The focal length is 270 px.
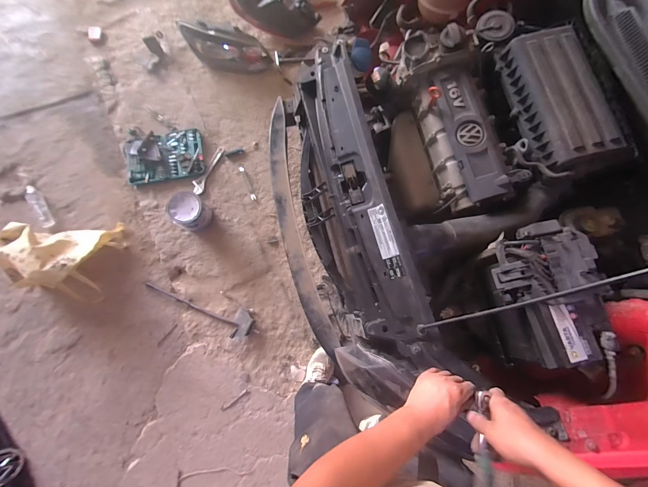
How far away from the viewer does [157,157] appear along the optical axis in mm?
1509

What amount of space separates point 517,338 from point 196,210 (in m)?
1.32

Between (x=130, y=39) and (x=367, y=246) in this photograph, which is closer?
(x=367, y=246)

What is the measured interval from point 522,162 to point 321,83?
0.57 meters

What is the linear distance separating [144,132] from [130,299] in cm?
94.4

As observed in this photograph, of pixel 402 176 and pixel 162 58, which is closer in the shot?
pixel 402 176

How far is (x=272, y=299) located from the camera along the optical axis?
4.389 feet

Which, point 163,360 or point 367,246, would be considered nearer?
point 367,246

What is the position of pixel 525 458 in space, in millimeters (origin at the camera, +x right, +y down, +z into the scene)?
(248, 266, 339)

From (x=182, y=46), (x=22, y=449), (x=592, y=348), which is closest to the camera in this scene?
(x=592, y=348)

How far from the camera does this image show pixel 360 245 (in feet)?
2.23

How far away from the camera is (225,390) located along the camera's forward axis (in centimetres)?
124.4

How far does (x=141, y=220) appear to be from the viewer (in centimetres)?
150.9

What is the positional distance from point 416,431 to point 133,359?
4.568 ft

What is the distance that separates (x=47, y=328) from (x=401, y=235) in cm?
171.3

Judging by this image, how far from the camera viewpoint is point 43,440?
1153 millimetres

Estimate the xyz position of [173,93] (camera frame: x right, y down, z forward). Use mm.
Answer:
(-904, -895, 1645)

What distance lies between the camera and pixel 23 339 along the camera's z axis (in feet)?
4.24

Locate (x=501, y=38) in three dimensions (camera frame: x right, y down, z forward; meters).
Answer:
(0.459, -0.528, 0.708)

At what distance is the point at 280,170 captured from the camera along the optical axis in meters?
0.99

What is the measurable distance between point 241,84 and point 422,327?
5.644 ft

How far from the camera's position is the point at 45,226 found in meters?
1.47

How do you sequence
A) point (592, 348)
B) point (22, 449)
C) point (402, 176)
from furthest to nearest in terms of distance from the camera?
point (22, 449) > point (402, 176) > point (592, 348)
